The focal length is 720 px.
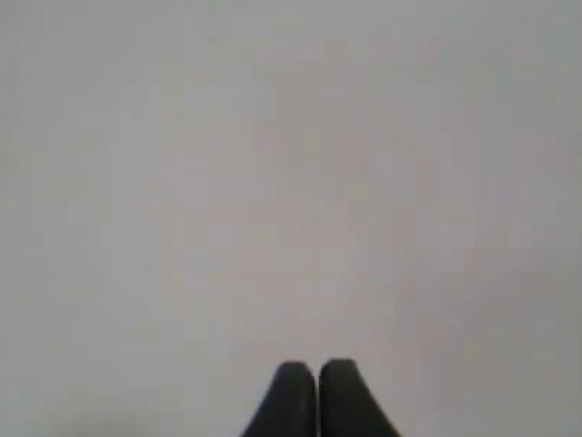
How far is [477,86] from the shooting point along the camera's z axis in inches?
12.37

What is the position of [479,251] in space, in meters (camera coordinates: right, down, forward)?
(0.081, 0.014, 0.304)

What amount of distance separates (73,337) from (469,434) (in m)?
0.170

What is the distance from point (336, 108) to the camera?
1.032ft

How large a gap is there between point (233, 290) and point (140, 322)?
0.134 feet

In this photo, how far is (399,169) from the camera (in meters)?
0.310

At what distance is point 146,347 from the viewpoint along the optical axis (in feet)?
0.995

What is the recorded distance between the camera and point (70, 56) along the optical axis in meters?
0.322

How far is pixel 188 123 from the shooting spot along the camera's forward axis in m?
0.316

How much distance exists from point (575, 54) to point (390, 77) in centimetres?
8.3

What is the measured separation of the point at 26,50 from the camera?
322mm

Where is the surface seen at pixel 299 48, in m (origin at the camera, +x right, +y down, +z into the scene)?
(0.004, -0.076, 0.319)

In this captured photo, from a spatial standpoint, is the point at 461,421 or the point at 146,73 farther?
the point at 146,73

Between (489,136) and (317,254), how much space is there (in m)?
0.091

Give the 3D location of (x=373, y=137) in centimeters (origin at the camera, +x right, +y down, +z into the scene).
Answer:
(3.6, -3.5, 31.2)

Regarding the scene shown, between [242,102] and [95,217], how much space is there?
80mm

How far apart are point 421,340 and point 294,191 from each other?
8.3 centimetres

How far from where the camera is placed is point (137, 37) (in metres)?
0.322

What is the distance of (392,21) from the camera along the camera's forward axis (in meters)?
0.320
